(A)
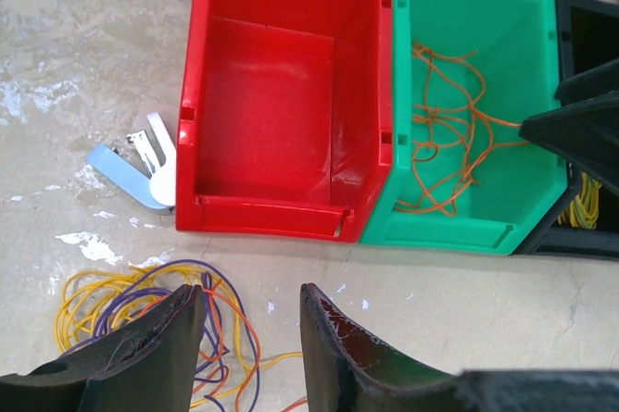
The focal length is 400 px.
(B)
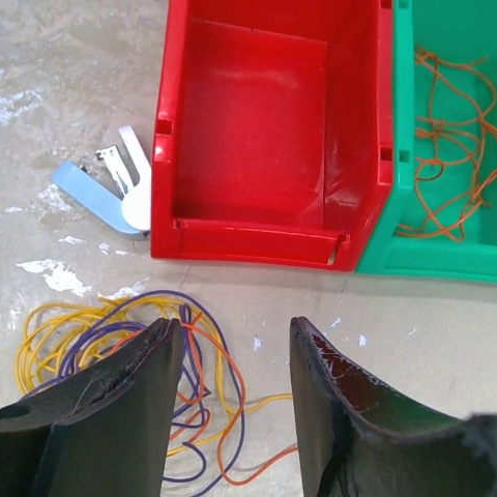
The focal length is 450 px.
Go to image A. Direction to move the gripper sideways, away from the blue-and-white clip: right.
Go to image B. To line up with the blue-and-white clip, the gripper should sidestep left.
